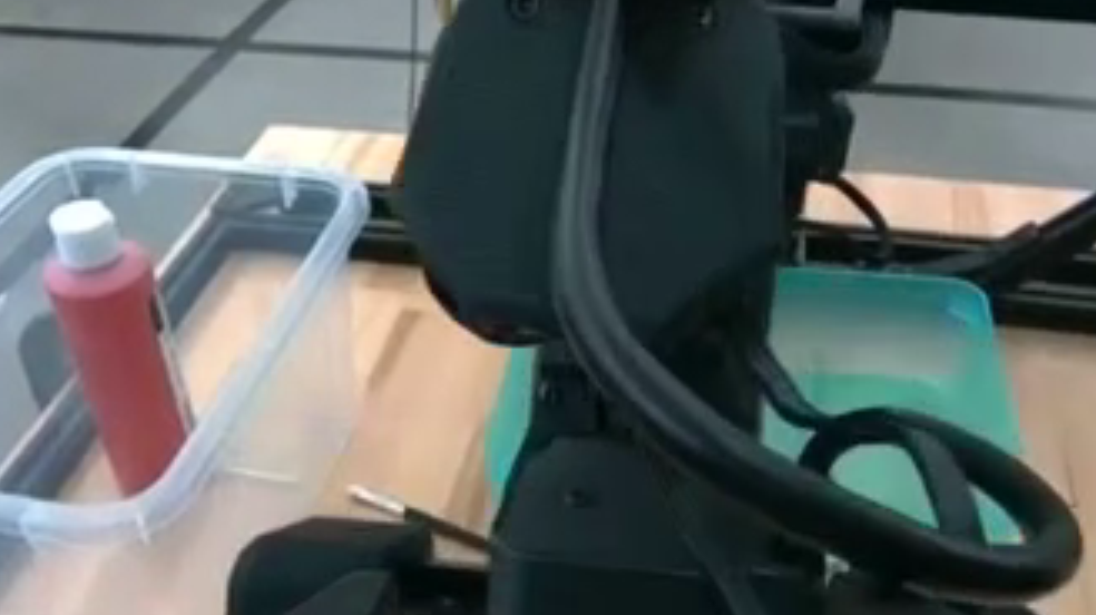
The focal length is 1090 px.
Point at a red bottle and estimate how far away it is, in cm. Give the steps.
Position in the image: (98, 269)
Edge pixels: (74, 357), (159, 327)
Span in pixels = √((159 - 74)² + (357 - 327)²) = 90 px
True span ≈ 3.9 cm
Distance = focal length · true span / span in pixels = 1090 · 3.9 / 90 = 47.2 cm
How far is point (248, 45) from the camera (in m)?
3.130
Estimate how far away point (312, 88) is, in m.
2.922
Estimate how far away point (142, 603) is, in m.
0.426
